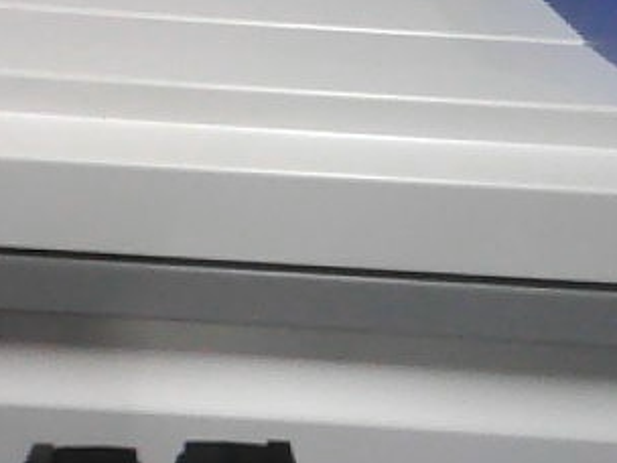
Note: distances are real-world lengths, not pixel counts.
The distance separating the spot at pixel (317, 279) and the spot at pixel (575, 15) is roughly 0.14 metres.
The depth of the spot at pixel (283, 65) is 0.26 metres.
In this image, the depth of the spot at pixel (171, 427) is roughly 0.25 metres.
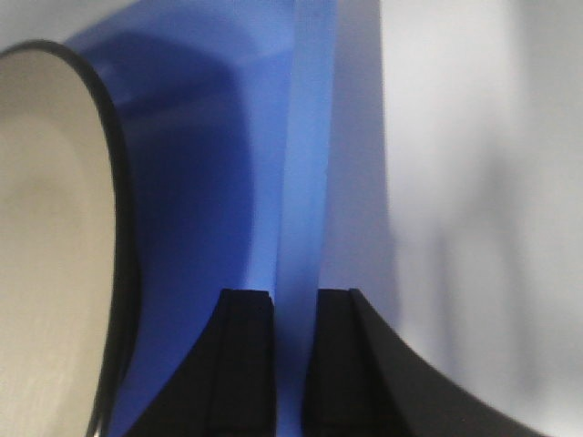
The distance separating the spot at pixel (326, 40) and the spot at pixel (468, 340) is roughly 0.12 metres.
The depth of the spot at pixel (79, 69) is 0.15 metres.
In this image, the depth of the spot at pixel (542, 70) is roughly 0.16 metres.
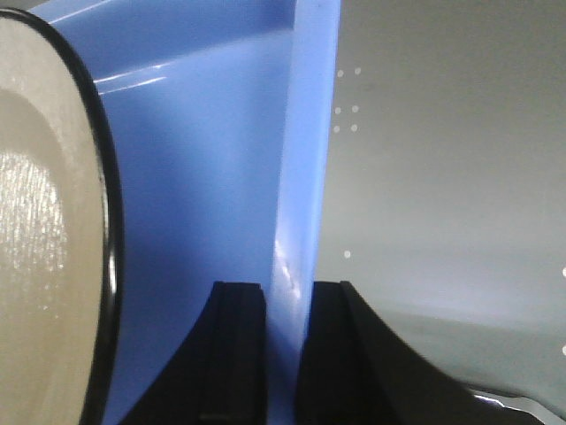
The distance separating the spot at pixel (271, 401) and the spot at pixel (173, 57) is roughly 0.15 metres.
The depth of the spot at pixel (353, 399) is 0.07 metres.
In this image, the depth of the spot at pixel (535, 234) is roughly 0.97 metres.
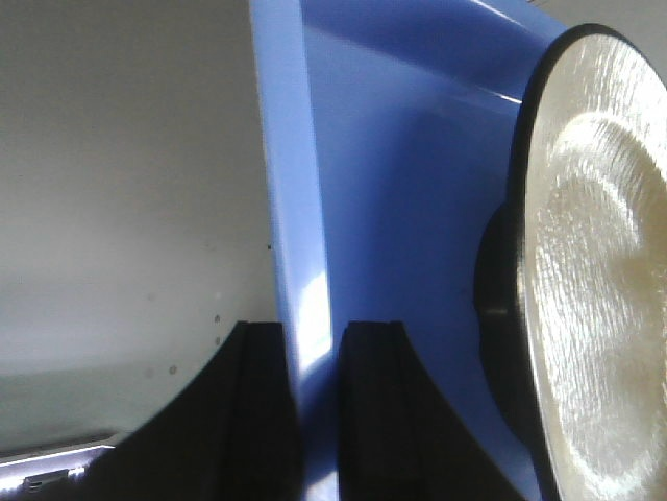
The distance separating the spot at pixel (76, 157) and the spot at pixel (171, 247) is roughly 0.27 metres.
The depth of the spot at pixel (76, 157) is 1.04 metres.
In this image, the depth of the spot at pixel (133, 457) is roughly 0.07 metres.
